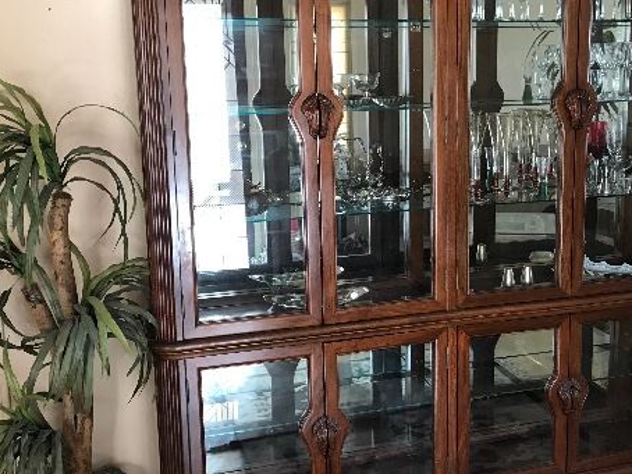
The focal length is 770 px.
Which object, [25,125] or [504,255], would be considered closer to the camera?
[25,125]

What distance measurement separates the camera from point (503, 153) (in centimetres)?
241

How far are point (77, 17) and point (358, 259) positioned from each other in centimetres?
110

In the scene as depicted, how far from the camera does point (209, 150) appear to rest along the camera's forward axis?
2.18 metres

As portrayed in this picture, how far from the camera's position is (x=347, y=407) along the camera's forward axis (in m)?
2.40

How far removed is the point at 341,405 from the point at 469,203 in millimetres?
727

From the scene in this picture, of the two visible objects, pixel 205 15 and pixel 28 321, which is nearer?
pixel 205 15

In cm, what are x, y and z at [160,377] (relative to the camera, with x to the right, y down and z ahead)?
(-43, 39, 219)

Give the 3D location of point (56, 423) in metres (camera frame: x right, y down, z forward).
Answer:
(-0.82, 0.59, 2.53)

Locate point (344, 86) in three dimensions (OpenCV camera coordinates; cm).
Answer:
(8, -44, 222)

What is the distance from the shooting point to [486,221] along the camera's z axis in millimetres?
2431

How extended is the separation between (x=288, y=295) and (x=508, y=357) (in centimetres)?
77

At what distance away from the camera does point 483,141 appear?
2.35 meters

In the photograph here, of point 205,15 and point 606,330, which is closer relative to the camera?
point 205,15

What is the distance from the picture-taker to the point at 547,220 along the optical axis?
2.42 m

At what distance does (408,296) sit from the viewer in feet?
7.64

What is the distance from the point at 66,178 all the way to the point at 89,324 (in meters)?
0.52

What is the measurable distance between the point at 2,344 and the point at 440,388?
127 cm

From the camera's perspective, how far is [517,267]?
2454 mm

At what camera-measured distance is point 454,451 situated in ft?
7.95

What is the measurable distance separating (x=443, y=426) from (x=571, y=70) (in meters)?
1.17
